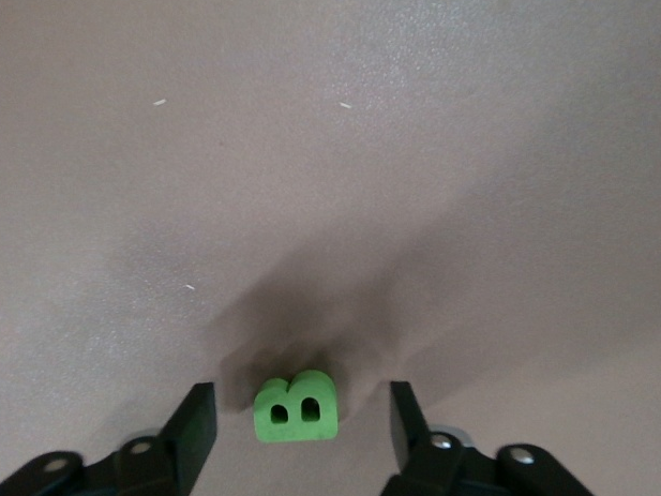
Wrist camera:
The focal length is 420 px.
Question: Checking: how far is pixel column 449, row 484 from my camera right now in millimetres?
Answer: Approximately 90 millimetres

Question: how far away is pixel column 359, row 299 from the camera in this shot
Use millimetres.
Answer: Approximately 155 millimetres

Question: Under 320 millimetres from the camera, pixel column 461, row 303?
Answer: Yep

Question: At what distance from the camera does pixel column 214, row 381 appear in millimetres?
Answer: Approximately 161 millimetres

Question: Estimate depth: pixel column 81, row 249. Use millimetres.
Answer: Approximately 153 millimetres

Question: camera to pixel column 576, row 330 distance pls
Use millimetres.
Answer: Approximately 155 millimetres

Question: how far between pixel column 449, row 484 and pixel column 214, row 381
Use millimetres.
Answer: Approximately 101 millimetres

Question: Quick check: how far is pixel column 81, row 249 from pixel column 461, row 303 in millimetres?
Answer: Approximately 143 millimetres

